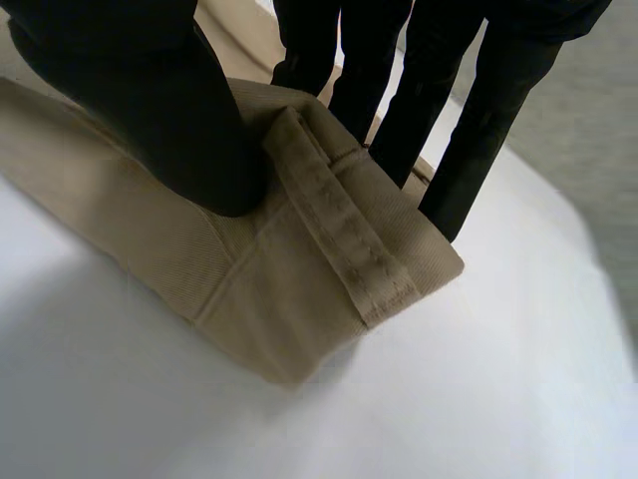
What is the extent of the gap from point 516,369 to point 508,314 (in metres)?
0.045

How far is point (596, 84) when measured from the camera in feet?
1.691

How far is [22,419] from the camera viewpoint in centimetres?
10.4

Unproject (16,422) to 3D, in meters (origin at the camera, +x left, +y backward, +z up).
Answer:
(0.079, -0.103, -0.049)

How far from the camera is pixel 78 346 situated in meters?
0.121

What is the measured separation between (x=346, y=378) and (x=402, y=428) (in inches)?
1.25

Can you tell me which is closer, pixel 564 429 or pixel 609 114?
pixel 564 429

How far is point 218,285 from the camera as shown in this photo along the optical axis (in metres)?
0.135

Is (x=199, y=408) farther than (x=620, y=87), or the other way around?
(x=620, y=87)

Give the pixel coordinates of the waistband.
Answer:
(339, 229)

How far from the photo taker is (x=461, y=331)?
8.92 inches

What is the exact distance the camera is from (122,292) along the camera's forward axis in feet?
0.447

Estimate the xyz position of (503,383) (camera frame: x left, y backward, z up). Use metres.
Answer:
(-0.106, -0.219, -0.083)

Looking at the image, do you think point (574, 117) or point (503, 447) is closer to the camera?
point (503, 447)

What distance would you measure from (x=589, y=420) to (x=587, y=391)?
0.081 feet

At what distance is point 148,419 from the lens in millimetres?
119

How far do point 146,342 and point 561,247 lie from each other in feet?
1.435

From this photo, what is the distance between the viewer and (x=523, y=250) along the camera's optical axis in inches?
14.08
